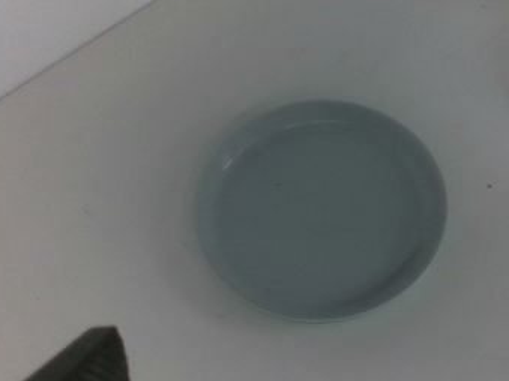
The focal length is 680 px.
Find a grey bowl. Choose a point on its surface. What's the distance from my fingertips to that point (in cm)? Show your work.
Where the fingertips would meet: at (347, 364), depth ≈ 11.9 cm
Grey bowl: at (320, 198), depth ≈ 53.4 cm
Forward = object depth − fingertip depth = 53.4 − 11.9 = 41.5 cm
Right of the fingertips ≈ -0.8 cm
Down from the fingertips ≈ -3.1 cm
Total distance = √(forward² + right² + down²) = √(41.5² + (-0.8)² + (-3.1)²) = 41.6 cm
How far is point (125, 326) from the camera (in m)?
0.49
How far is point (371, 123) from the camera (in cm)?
56.3
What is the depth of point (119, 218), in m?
0.53
